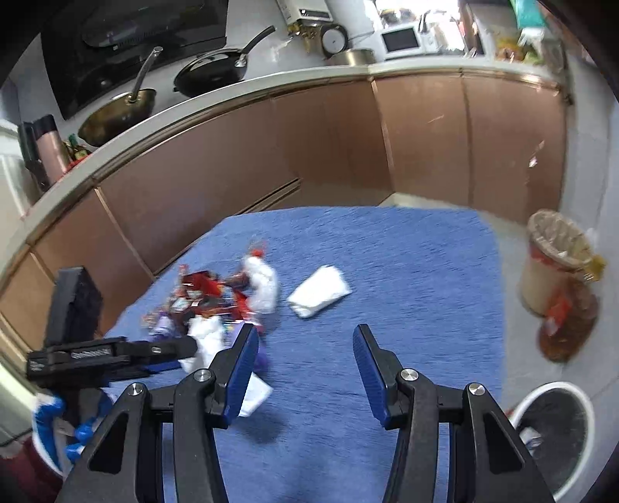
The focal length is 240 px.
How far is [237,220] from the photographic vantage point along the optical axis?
1.798 feet

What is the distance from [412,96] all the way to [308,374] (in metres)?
1.128

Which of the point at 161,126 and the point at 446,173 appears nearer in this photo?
the point at 161,126

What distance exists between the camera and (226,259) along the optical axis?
42.6 centimetres

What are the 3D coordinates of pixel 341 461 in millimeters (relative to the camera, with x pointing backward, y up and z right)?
(-139, -149, 28)

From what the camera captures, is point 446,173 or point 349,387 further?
point 446,173

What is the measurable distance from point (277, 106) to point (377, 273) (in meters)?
0.666

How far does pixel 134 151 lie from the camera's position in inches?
16.79

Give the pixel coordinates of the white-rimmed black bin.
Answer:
(557, 430)

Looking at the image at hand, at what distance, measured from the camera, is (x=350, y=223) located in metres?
0.384

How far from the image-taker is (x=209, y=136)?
21.53 inches

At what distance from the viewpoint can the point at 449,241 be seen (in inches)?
11.05

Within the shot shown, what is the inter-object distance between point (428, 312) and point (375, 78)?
1.136 meters

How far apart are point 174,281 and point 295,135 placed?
0.610 m

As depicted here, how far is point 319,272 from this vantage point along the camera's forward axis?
0.974ft

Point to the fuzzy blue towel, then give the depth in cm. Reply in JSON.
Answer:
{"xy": [406, 271], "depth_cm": 27.0}

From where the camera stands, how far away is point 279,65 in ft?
3.466

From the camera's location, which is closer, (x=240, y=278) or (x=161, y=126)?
(x=240, y=278)

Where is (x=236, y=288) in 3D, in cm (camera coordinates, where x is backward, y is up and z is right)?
(-34.5, -2.9, -10.3)
